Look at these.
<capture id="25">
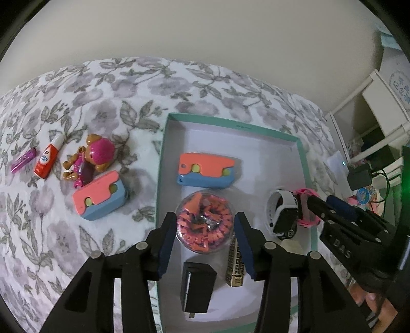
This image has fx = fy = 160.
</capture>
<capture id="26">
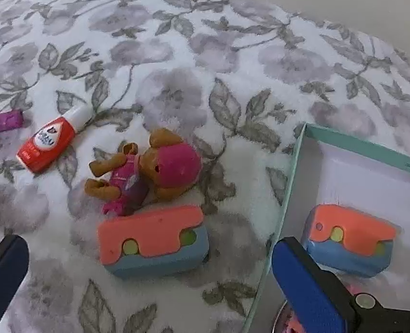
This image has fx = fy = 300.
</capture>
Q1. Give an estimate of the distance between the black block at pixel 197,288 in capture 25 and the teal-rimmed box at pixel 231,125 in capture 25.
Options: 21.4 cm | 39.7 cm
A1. 21.4 cm

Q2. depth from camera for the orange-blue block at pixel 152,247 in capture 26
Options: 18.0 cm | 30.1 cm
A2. 18.0 cm

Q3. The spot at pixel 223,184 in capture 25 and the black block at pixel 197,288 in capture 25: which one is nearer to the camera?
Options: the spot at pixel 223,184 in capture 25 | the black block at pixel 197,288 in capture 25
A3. the black block at pixel 197,288 in capture 25

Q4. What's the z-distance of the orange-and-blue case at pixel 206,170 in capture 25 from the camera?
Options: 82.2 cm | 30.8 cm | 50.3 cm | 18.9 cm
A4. 18.9 cm

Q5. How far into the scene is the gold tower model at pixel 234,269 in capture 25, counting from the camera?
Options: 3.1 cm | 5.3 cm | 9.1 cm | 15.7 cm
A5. 15.7 cm

